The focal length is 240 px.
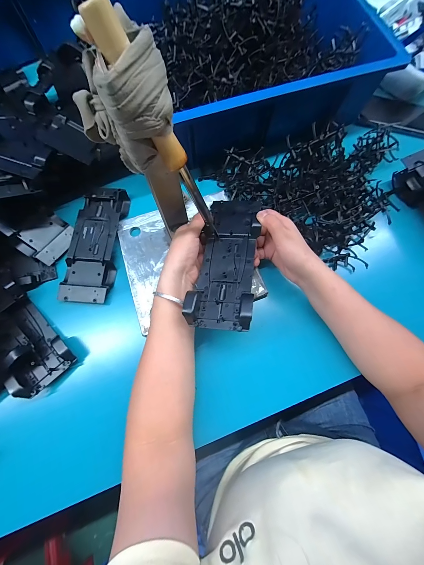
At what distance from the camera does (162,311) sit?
11.29 inches

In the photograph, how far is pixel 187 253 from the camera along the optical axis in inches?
11.77

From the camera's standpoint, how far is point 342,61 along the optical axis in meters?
0.352

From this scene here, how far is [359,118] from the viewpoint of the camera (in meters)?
0.454

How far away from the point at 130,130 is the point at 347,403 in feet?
1.881

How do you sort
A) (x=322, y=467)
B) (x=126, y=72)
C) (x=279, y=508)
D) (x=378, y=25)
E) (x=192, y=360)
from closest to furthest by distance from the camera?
(x=126, y=72) → (x=279, y=508) → (x=322, y=467) → (x=192, y=360) → (x=378, y=25)

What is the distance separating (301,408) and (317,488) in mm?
322

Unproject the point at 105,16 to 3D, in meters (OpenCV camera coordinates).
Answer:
(-0.064, -0.160, 0.145)

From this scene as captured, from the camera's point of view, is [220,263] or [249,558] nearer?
[249,558]

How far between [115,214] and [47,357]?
0.233m

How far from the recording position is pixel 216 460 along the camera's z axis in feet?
1.496

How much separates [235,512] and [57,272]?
38.3 centimetres

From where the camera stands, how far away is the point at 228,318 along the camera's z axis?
277 millimetres

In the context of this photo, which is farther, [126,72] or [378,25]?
[378,25]

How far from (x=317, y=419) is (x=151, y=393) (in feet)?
1.222

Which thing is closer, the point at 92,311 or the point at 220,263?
the point at 220,263

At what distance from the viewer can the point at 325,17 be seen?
1.391 feet

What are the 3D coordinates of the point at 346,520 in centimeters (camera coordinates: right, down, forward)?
(10.2, 18.0, 18.2)

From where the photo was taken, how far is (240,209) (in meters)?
0.346

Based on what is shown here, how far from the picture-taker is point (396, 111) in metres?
0.481

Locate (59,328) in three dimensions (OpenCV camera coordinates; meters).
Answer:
(-0.229, 0.069, 0.363)

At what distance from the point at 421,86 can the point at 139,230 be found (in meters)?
0.551

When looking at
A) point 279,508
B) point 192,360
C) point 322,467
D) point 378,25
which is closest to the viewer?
point 279,508
